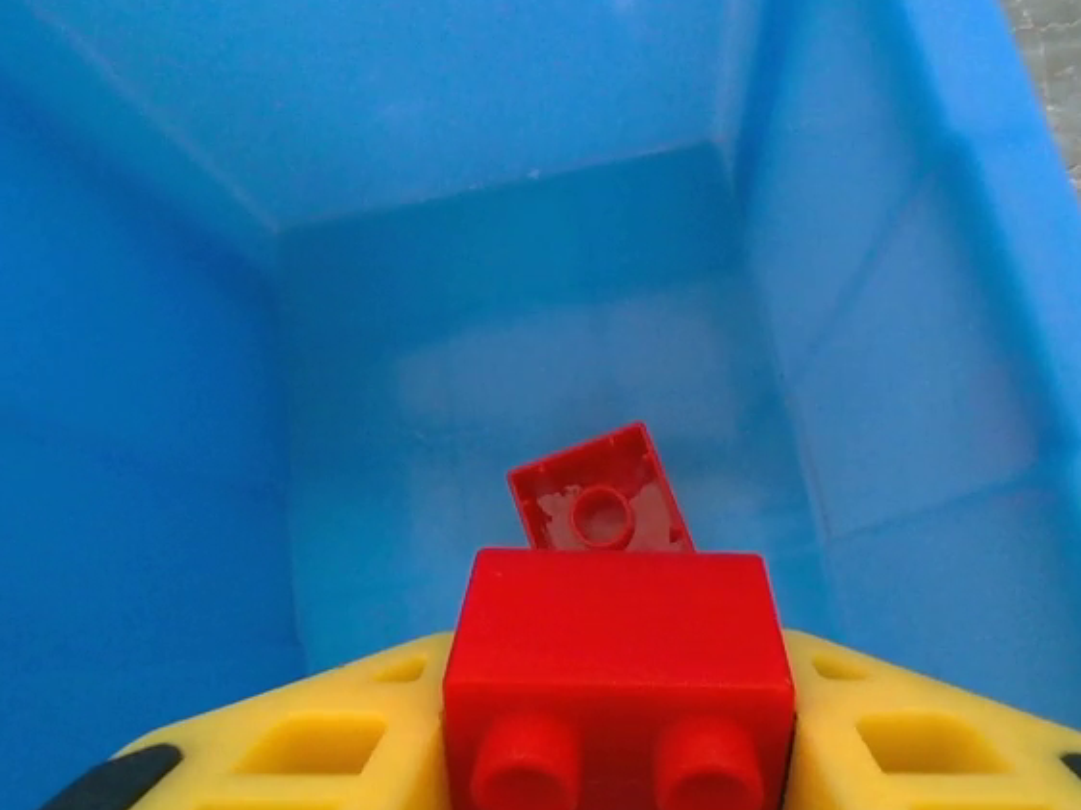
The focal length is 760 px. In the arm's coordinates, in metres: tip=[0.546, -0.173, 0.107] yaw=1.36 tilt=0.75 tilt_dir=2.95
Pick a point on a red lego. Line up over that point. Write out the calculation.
Red lego: at (622, 691)
Where the gripper would land: (615, 670)
Offset right in the image ~ 0.001 m
Offset up in the image ~ -0.001 m
Image right, in the arm's axes = (cos(yaw), sin(yaw)) = (cos(1.36), sin(1.36)) = (0.209, 0.978)
Image up, in the arm's axes = (-sin(yaw), cos(yaw)) = (-0.978, 0.209)
Move = offset right * image right + offset up * image up = 0.001 * (0.209, 0.978) + (-0.001) * (-0.978, 0.209) = (0.001, 0.001) m
New position = tip + move = (0.546, -0.173) + (0.001, 0.001) = (0.547, -0.172) m
Distance to move = sqrt(0.001**2 + 0.001**2) = 0.001 m
Already lined up (within 0.02 m)? 0.001 < 0.02, so yes
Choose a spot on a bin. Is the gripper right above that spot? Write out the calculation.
Bin: at (381, 214)
Where the gripper would land: (615, 670)
Offset right in the image ~ -0.065 m
Offset up in the image ~ 0.112 m
Image right, in the arm's axes = (cos(yaw), sin(yaw)) = (cos(1.36), sin(1.36)) = (0.209, 0.978)
Image up, in the arm's axes = (-sin(yaw), cos(yaw)) = (-0.978, 0.209)
Move = offset right * image right + offset up * image up = -0.065 * (0.209, 0.978) + 0.112 * (-0.978, 0.209) = (-0.123, -0.040) m
New position = tip + move = (0.546, -0.173) + (-0.123, -0.040) = (0.423, -0.213) m
Distance to move = sqrt((-0.123)**2 + (-0.040)**2) = 0.129 m
Lined up (within 0.02 m)? 0.129 >= 0.02, so no
